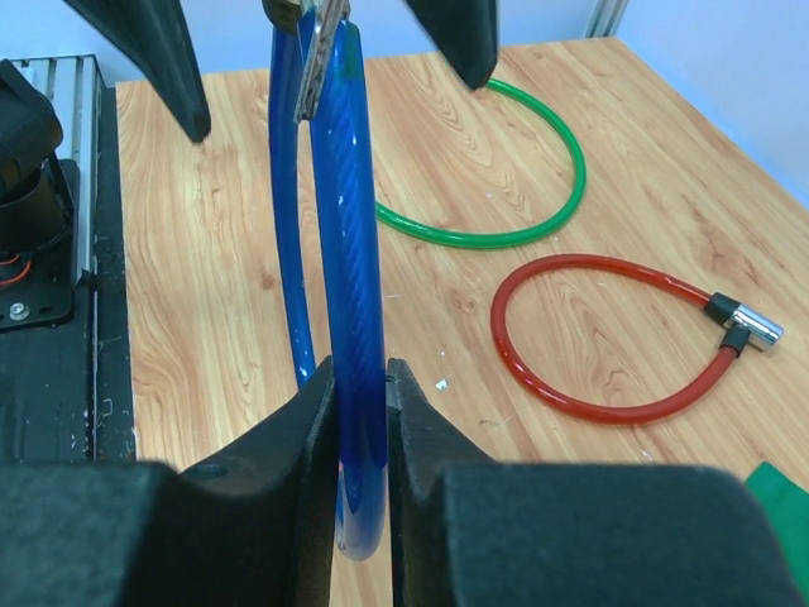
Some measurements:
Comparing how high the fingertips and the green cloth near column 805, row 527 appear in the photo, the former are higher.
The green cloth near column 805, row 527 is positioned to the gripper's right.
